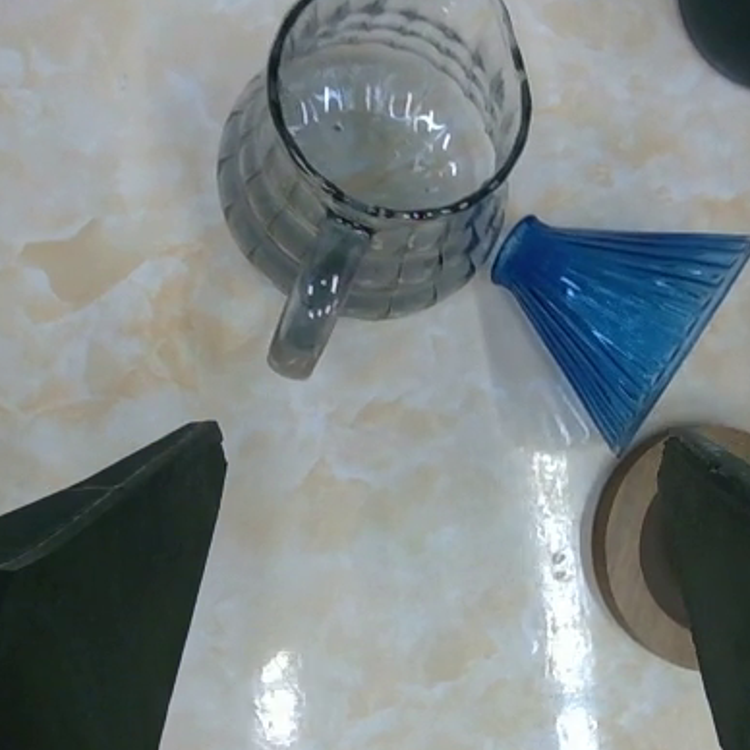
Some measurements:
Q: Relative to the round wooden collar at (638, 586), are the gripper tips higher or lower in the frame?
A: higher
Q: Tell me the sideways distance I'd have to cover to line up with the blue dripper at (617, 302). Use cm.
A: 6.6 centimetres to the right
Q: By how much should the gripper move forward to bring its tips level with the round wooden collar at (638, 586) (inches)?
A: 1.6 inches
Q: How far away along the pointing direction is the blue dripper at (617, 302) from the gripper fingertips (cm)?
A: 11.0 centimetres
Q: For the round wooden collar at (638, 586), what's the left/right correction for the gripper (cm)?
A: 8.1 centimetres to the right
